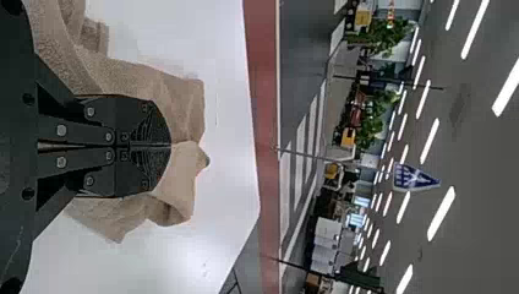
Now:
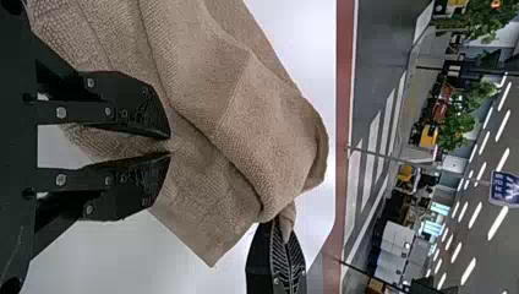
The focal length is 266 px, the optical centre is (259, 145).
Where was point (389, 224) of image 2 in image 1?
[320, 220]
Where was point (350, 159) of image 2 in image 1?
[281, 161]
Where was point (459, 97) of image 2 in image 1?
[370, 103]
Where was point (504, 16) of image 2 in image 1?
[397, 36]
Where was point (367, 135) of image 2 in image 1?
[295, 138]
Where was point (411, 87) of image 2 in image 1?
[331, 94]
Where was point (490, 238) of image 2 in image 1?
[398, 221]
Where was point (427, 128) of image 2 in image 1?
[346, 130]
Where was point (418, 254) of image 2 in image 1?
[346, 244]
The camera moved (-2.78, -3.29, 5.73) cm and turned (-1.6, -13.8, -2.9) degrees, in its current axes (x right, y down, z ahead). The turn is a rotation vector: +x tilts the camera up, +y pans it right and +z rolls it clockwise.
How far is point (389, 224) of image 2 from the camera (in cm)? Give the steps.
Same point in image 1: (320, 220)
Lens distortion: small
Corrected for the turn = (320, 220) rotated by (1.6, 13.8, 2.9) degrees = (388, 223)
Parallax in x = 388 - 389 = -1 px, too small to triangulate
Estimated depth ~ 776.0 cm
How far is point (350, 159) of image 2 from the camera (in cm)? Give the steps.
Same point in image 1: (281, 161)
Lens distortion: small
Corrected for the turn = (281, 161) rotated by (1.6, 13.8, 2.9) degrees = (347, 157)
Parallax in x = 347 - 350 = -3 px, too small to triangulate
Estimated depth ~ 386.6 cm
